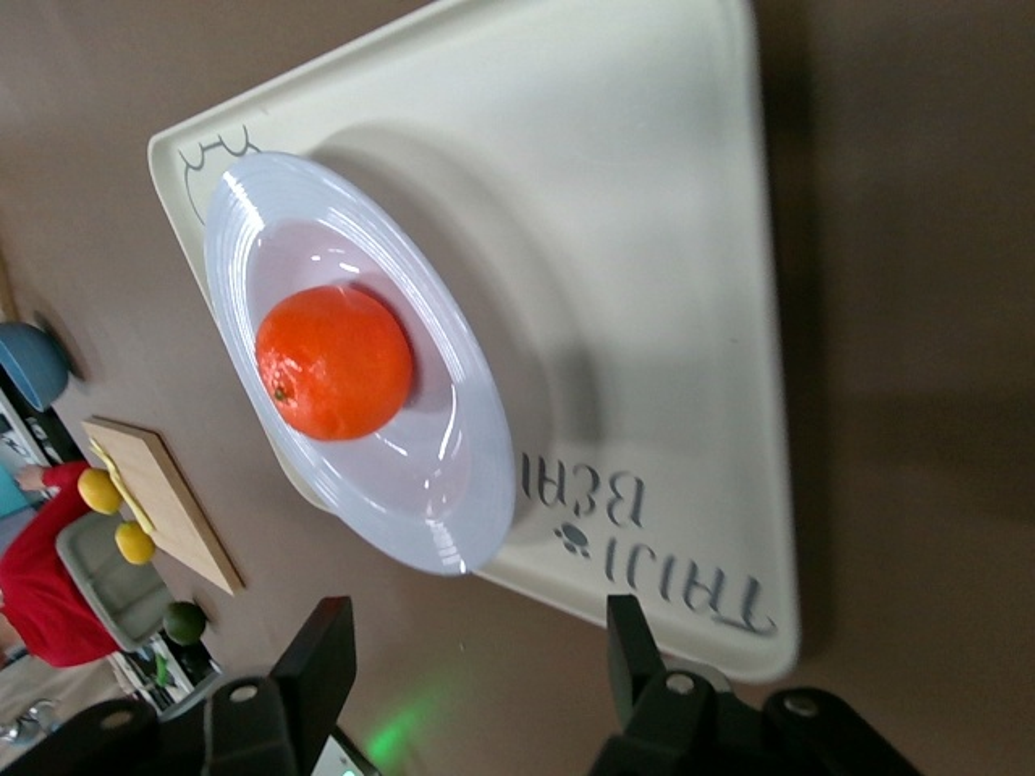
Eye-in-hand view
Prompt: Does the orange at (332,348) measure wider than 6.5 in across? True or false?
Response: False.

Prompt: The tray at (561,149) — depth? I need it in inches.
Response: 8.1 in.

